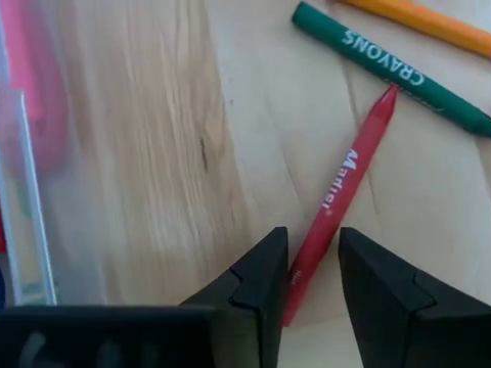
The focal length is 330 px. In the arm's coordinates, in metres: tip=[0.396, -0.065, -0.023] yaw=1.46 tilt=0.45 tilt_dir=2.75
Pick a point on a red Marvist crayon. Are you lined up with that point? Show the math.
Red Marvist crayon: pixel (337, 202)
Going straight down, the gripper lands at: (316, 245)
Error right in the picture ~ 0.004 m
Error up in the picture ~ 0.013 m
Picture right, in the arm's axes = (cos(yaw), sin(yaw)) = (cos(1.46), sin(1.46)) = (0.111, 0.994)
Picture up, in the arm's axes = (-sin(yaw), cos(yaw)) = (-0.994, 0.111)
Move = error right * picture right + error up * picture up = 0.004 * (0.111, 0.994) + 0.013 * (-0.994, 0.111) = (-0.012, 0.005) m
New position = tip + move = (0.396, -0.065) + (-0.012, 0.005) = (0.384, -0.060) m
Distance to move = sqrt((-0.012)**2 + 0.005**2) = 0.013 m
Lined up (within 0.02 m)? 0.013 < 0.02, so yes
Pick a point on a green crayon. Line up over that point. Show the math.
Green crayon: pixel (398, 70)
Going straight down, the gripper lands at: (316, 245)
Error right in the picture ~ 0.022 m
Error up in the picture ~ 0.053 m
Picture right, in the arm's axes = (cos(yaw), sin(yaw)) = (cos(1.46), sin(1.46)) = (0.111, 0.994)
Picture up, in the arm's axes = (-sin(yaw), cos(yaw)) = (-0.994, 0.111)
Move = error right * picture right + error up * picture up = 0.022 * (0.111, 0.994) + 0.053 * (-0.994, 0.111) = (-0.050, 0.028) m
New position = tip + move = (0.396, -0.065) + (-0.050, 0.028) = (0.346, -0.037) m
Distance to move = sqrt((-0.050)**2 + 0.028**2) = 0.057 m
Already lined up (within 0.02 m)? 0.057 >= 0.02, so no
